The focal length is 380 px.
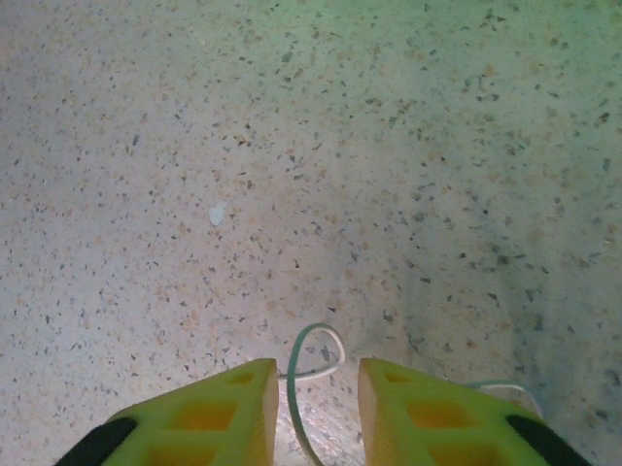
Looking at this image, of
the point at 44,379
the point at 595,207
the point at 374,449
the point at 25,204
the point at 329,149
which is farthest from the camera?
the point at 25,204

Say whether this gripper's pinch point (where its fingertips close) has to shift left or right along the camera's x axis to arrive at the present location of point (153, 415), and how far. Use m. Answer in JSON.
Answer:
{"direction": "left", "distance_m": 0.029}

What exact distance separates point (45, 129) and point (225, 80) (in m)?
0.123

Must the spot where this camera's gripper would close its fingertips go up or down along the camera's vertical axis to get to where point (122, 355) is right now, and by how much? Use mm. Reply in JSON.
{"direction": "down", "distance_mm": 20}

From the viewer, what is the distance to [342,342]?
0.123 metres

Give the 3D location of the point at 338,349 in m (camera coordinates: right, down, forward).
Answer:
(0.009, 0.040, 0.134)

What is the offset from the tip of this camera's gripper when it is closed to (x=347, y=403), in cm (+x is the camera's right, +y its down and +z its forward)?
(1.1, 2.3, 3.8)

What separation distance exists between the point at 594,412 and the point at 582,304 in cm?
2.9

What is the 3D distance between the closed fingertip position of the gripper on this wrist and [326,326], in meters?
0.035

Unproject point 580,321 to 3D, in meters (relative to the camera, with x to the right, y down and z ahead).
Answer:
(0.077, 0.024, 0.107)

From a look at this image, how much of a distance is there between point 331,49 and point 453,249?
89 mm

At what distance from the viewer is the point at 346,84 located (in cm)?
14.3

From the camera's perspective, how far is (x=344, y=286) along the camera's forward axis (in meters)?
0.136

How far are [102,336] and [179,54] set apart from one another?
138 millimetres

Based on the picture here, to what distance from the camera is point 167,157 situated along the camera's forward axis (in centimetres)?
17.4

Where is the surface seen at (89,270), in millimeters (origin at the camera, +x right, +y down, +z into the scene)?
(-110, 17, 187)

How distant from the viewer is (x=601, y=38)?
0.112 m

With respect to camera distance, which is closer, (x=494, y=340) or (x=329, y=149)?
(x=494, y=340)

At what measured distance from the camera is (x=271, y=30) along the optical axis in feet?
0.521

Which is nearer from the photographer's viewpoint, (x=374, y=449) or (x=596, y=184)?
(x=374, y=449)

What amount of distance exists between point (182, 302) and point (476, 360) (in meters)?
0.117

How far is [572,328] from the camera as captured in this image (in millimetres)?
108

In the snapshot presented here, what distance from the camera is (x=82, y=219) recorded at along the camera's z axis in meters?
0.193

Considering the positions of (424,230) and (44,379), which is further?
(44,379)

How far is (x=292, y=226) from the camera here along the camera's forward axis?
0.146 m

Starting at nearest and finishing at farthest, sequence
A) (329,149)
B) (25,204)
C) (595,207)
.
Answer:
(595,207) → (329,149) → (25,204)

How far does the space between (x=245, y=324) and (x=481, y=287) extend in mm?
87
